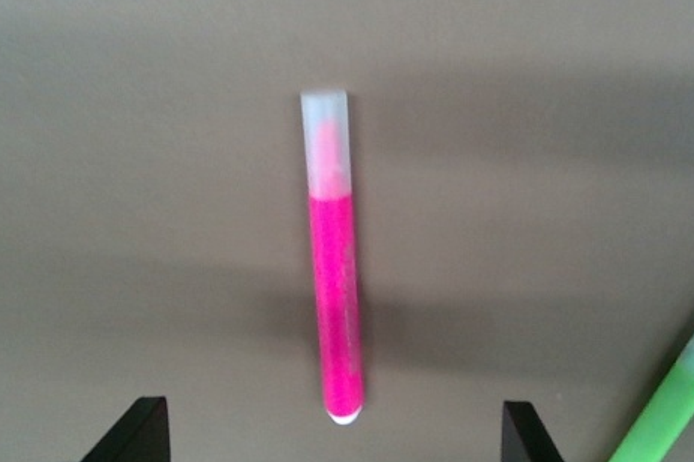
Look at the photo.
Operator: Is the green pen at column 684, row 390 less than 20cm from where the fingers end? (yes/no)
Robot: Yes.
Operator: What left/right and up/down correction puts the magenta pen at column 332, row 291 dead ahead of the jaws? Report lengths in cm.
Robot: left 0.6 and up 2.1
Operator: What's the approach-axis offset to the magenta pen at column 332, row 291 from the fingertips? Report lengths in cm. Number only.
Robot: 5.4
